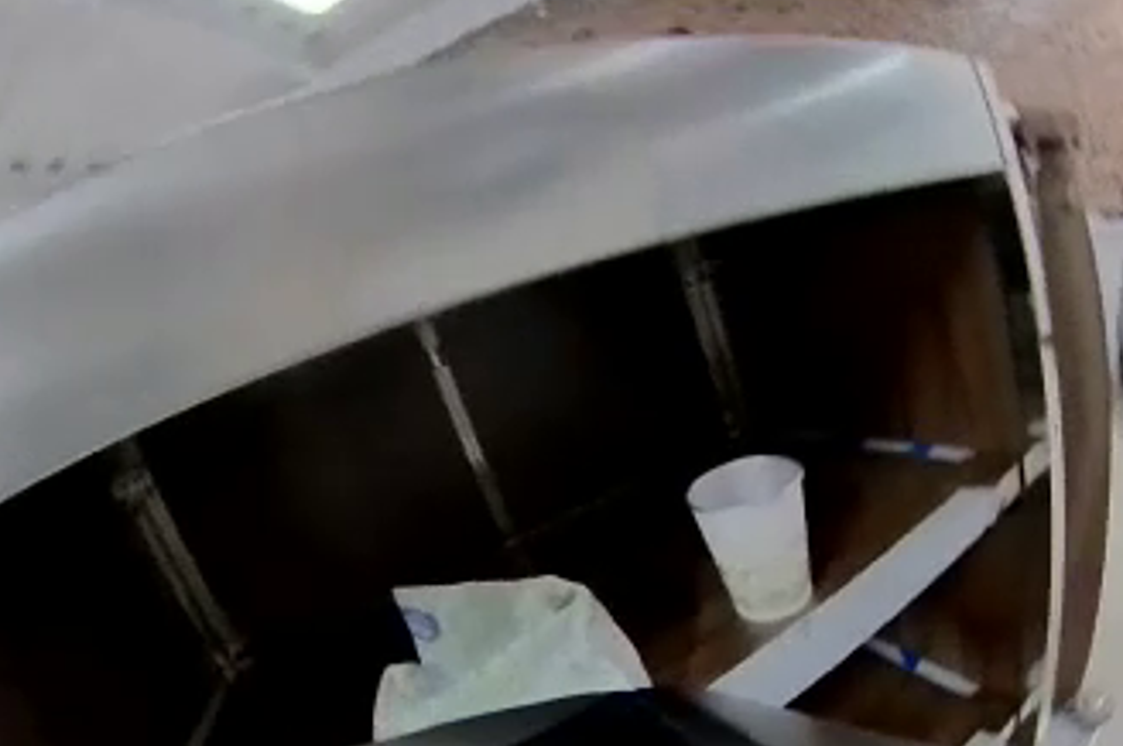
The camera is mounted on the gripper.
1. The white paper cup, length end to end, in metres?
0.101 meters
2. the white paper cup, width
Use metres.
0.057 meters
